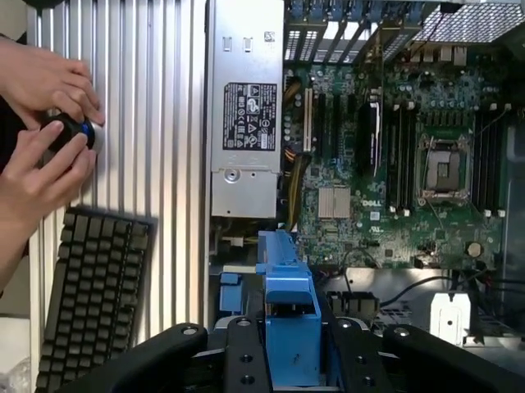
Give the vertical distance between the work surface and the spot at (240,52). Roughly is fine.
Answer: 17 cm
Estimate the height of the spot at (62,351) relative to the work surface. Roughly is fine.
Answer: 4 cm
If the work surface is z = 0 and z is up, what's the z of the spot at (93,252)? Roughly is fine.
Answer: 3 cm
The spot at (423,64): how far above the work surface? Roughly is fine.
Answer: 2 cm
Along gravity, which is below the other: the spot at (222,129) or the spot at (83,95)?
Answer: The spot at (83,95)
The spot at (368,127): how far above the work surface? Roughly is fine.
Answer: 7 cm
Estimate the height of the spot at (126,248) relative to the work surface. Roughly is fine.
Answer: 3 cm
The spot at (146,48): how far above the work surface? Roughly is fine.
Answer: 0 cm
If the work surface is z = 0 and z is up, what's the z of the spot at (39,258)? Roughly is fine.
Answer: 0 cm
